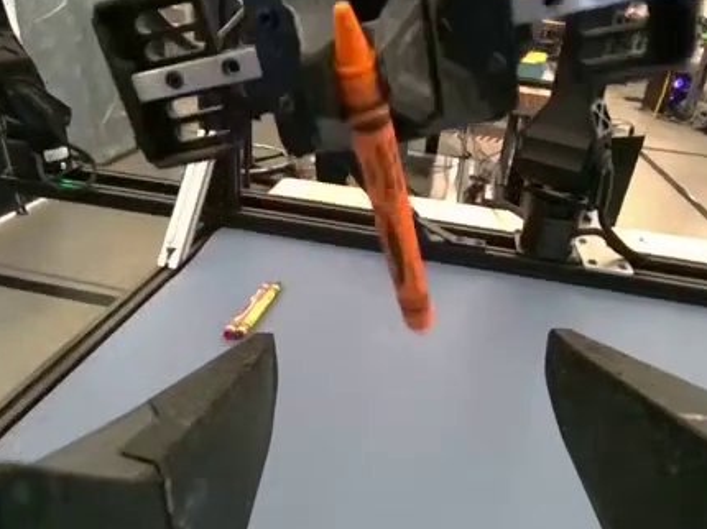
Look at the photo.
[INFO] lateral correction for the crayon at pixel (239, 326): left
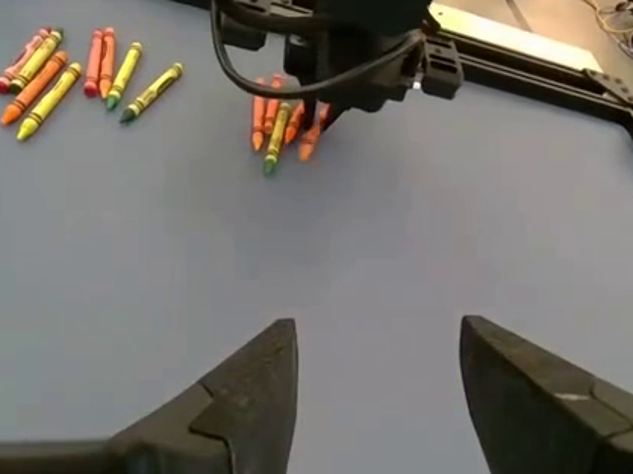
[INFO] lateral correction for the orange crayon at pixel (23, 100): left
